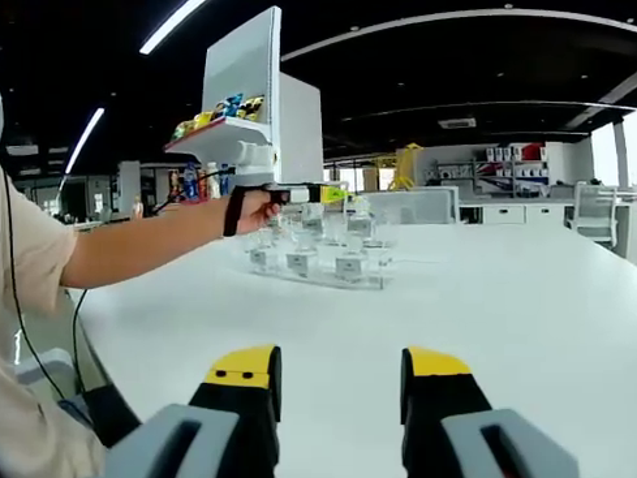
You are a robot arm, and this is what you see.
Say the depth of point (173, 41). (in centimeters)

~219.9 cm.

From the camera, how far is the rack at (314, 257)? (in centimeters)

~52.4 cm.

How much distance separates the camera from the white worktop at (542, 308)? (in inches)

~10.8 in.

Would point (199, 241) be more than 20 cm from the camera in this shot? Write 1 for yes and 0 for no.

1

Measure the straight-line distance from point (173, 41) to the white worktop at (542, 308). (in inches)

~142.4 in.

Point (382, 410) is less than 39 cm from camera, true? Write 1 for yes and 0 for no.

1

